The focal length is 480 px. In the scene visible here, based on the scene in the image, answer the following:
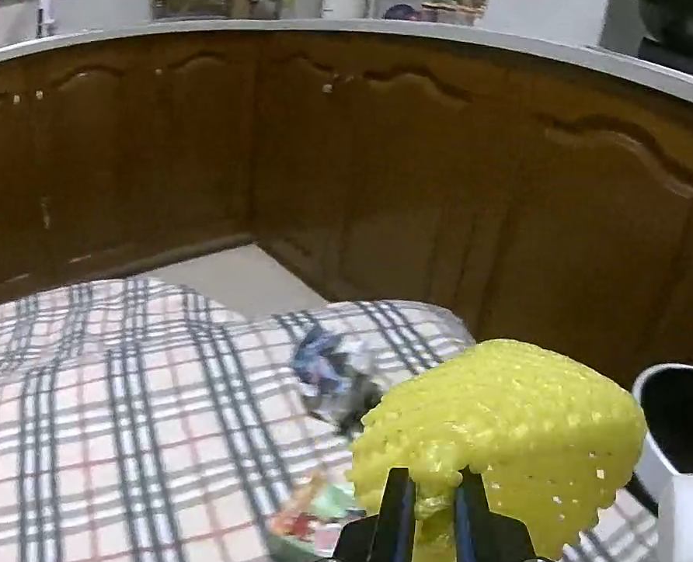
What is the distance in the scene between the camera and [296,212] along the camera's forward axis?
1406mm

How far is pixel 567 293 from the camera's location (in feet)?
2.448

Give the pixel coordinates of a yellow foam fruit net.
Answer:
[506,431]

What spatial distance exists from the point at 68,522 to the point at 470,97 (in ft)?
2.791

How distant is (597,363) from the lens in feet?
2.363

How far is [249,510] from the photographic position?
0.259m

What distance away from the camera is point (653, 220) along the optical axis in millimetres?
592

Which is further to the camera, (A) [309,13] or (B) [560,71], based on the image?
(A) [309,13]

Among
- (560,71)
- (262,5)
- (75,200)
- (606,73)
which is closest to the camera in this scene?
(606,73)

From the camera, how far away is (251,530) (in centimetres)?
24.7

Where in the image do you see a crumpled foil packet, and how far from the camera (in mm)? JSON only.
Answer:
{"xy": [336, 377], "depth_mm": 320}

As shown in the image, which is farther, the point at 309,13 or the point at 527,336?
the point at 309,13

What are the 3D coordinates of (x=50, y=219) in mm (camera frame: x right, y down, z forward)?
(-869, -212, 1205)

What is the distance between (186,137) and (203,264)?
1.396ft

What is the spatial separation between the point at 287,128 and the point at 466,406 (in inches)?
52.20

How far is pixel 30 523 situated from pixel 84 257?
1280mm

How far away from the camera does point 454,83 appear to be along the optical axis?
839mm

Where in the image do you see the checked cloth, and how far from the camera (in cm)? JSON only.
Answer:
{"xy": [25, 431], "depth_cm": 28.7}

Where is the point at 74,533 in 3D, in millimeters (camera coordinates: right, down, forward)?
(-173, 140, 228)

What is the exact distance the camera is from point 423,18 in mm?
1292
